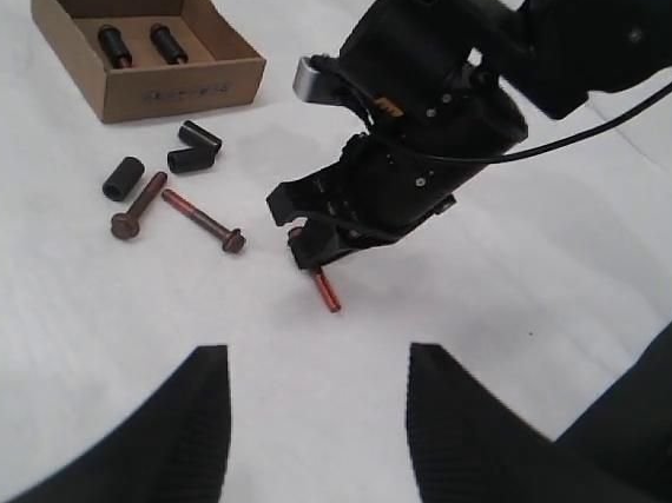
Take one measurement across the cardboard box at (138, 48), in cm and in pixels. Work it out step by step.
Actual size ≈ 16.5 cm
Edges: (53, 48), (252, 48)
Size in pixels = 252 - 53 = 199 px
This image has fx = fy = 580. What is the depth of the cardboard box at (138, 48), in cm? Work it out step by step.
Distance from the camera = focal length × actual size / size in pixels = 580 × 16.5 / 199 = 48.1 cm
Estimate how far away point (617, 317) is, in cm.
54.4
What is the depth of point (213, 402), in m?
0.101
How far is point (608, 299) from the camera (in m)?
0.558
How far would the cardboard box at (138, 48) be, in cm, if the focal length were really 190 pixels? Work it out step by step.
Distance from the camera = focal length × actual size / size in pixels = 190 × 16.5 / 199 = 15.8 cm
